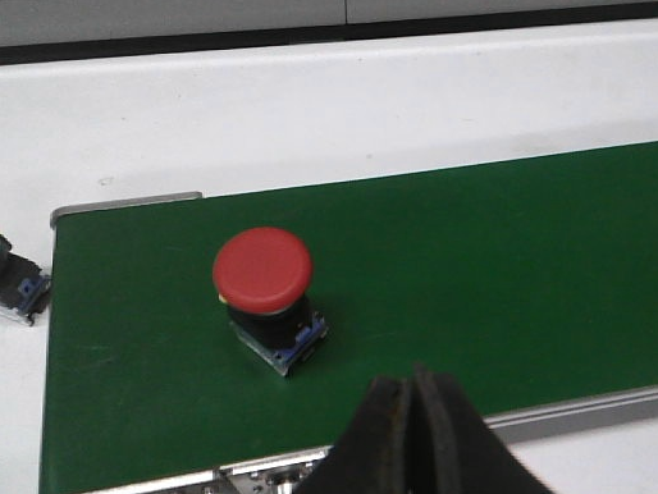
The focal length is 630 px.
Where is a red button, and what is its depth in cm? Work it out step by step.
Position in the image: (263, 269)
Endpoints: (214, 270), (311, 270)
Apparent size = 311 - 214 = 97 px
Real size: about 3.8 cm
Depth = focal length * real size / apparent size = 630 * 3.8 / 97 = 24.7 cm
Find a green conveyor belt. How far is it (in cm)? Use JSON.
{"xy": [548, 279], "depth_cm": 33.8}
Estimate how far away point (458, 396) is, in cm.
10.7
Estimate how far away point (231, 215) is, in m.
0.343
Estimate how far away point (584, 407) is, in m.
0.314
